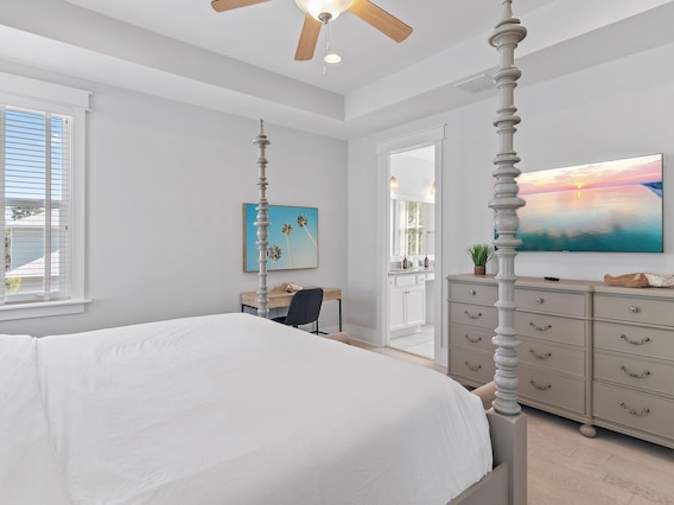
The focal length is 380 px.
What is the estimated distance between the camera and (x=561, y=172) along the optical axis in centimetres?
315

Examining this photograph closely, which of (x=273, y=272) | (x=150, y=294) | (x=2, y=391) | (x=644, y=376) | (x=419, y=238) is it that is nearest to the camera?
(x=2, y=391)

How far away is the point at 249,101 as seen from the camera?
12.2 feet

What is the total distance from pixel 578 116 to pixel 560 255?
44.3 inches

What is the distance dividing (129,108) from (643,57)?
411cm

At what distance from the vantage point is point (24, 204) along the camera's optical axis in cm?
301

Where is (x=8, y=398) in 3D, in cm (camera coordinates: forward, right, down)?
(121, -104, 46)

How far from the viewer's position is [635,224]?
2780mm

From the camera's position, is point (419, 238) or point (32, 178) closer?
point (32, 178)

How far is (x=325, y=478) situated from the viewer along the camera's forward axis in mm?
957

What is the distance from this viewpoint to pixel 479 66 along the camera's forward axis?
310cm

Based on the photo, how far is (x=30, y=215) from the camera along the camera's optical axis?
304 centimetres

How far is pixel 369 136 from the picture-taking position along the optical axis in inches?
194

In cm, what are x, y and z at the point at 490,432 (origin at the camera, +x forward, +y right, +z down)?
(147, 58, 68)

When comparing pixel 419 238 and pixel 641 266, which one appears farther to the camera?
pixel 419 238

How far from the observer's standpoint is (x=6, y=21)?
2448mm

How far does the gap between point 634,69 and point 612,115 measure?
0.33 metres

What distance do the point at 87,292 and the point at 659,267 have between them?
14.5 ft

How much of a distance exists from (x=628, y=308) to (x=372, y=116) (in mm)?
2940

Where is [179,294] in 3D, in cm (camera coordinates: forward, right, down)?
(375, -154, 41)

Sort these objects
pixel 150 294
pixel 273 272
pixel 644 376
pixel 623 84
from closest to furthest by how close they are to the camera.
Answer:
pixel 644 376 → pixel 623 84 → pixel 150 294 → pixel 273 272

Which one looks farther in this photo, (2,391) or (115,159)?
(115,159)

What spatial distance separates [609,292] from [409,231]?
3659 millimetres
